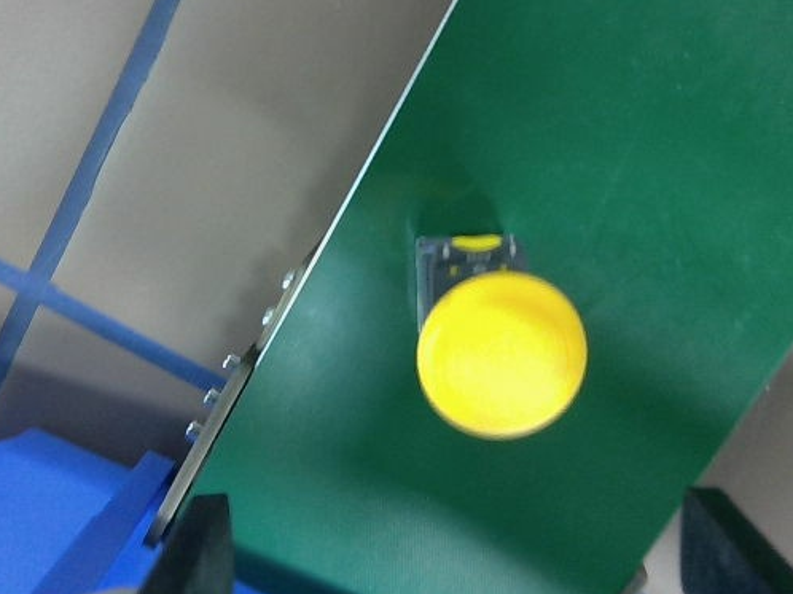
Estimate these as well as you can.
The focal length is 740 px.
Fingertips to the yellow cap, what's the distance?
4.0 centimetres
